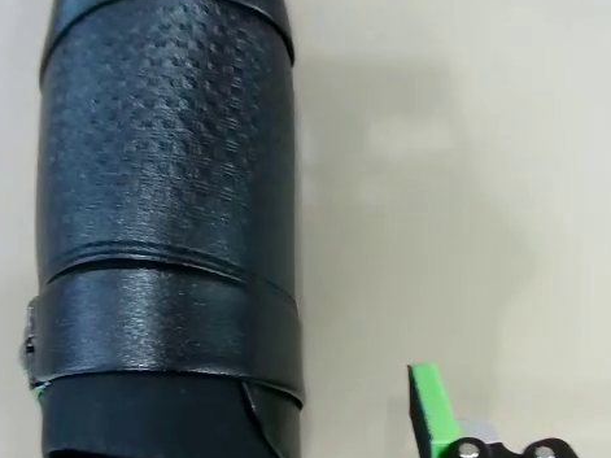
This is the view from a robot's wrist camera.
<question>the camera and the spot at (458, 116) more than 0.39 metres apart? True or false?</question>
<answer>False</answer>
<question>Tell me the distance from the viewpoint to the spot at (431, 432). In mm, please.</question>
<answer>It's roughly 109 millimetres from the lens.</answer>
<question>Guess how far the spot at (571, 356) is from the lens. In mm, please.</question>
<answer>Roughly 188 millimetres from the viewpoint.</answer>
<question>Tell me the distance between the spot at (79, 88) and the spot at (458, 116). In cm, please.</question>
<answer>roughly 12.7 centimetres</answer>
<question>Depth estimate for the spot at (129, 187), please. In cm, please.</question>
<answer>Roughly 10.5 centimetres.</answer>
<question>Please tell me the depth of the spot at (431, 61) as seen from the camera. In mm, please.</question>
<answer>Roughly 160 millimetres.</answer>
